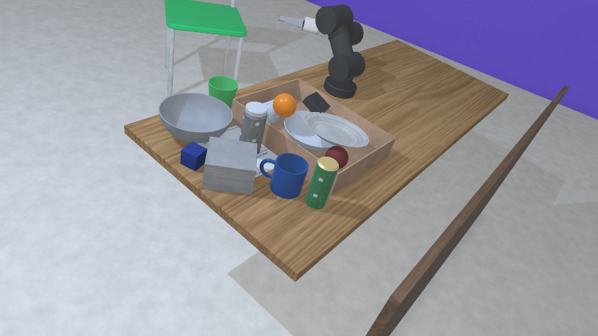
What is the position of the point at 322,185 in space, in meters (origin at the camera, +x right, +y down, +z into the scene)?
(0.054, 0.040, 0.968)

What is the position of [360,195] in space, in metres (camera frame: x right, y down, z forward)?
(0.165, 0.073, 1.108)

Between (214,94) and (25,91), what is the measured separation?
1590 mm

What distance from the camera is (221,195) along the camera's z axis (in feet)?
3.242

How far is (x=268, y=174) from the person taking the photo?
1.050m

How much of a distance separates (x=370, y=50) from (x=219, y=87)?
988 millimetres

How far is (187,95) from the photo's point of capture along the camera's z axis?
1172 mm

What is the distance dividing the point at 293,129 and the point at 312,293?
0.714 meters

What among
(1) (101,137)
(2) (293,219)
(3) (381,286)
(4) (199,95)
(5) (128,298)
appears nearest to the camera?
(2) (293,219)

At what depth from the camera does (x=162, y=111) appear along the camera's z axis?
1.110 meters

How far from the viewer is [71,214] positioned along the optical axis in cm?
165.2

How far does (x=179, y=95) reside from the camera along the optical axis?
3.804 feet

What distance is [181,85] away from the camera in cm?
260.9

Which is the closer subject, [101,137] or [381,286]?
[381,286]

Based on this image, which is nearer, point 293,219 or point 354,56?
point 293,219

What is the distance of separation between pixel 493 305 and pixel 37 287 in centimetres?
178.8

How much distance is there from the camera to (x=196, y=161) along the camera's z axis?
101.2 centimetres

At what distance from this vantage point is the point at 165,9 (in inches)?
91.57

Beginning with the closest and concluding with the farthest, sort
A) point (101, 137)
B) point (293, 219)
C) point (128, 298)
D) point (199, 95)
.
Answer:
point (293, 219) → point (199, 95) → point (128, 298) → point (101, 137)

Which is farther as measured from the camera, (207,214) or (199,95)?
(207,214)

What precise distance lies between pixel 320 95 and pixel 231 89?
298 mm

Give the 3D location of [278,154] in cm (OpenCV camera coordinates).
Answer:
(-5.7, -3.8, 115.4)

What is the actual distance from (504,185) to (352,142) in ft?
5.851
